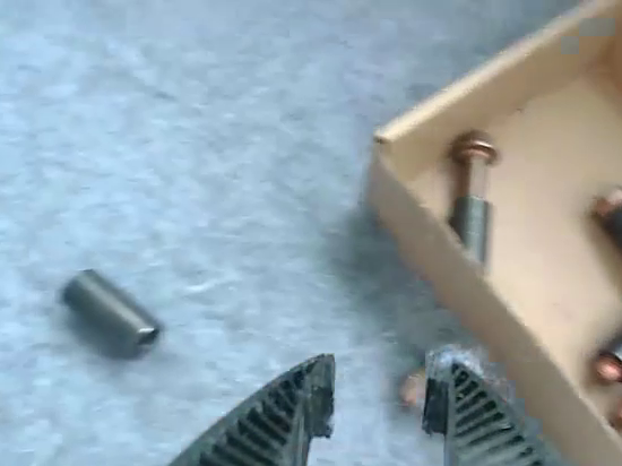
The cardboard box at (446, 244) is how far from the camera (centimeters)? The range from the camera to the cardboard box at (446, 244) is 18.0 cm.
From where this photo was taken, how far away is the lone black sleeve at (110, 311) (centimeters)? In camera coordinates, the lone black sleeve at (110, 311) has a depth of 18.5 cm.
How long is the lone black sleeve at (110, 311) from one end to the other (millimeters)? A ruler laid along the lone black sleeve at (110, 311) would read about 37 mm.
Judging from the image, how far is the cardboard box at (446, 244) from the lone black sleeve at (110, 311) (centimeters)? As the crow flies, the cardboard box at (446, 244) to the lone black sleeve at (110, 311) is 12.3 cm.
